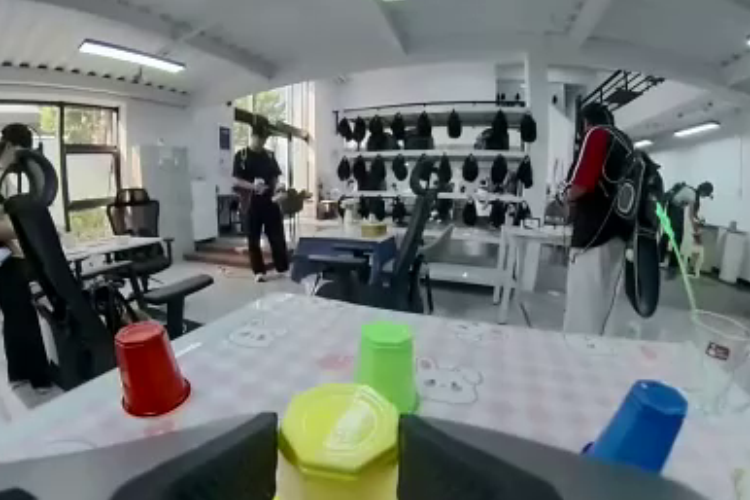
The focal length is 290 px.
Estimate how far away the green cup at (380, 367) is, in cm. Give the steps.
Real size ≈ 4.9 cm
Edge pixels: (356, 367), (412, 367)
Size in the image = 412 − 356 = 56 px
Distance = focal length × real size / size in the image = 290 × 4.9 / 56 = 25.4 cm
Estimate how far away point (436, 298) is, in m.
2.852
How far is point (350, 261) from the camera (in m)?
1.190
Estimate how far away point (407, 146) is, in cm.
289.4
